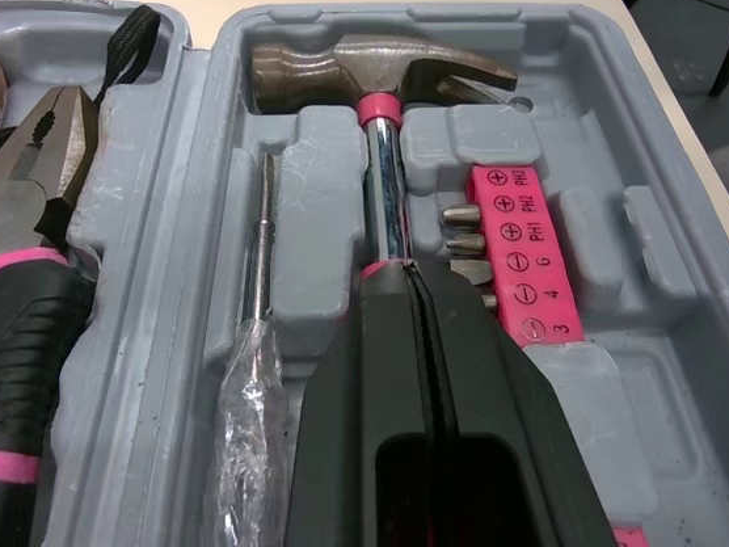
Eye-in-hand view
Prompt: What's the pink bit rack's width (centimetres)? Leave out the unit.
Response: 1.6

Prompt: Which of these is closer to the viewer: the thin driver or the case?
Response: thin driver

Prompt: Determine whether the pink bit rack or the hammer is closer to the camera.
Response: pink bit rack

